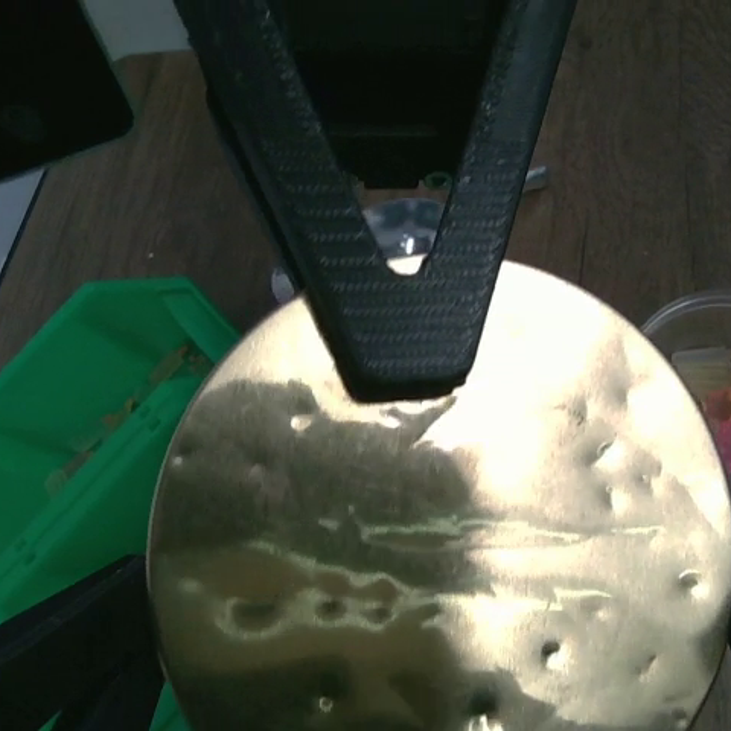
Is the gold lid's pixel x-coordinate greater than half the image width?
yes
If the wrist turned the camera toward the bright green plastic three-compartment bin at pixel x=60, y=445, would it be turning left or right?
left
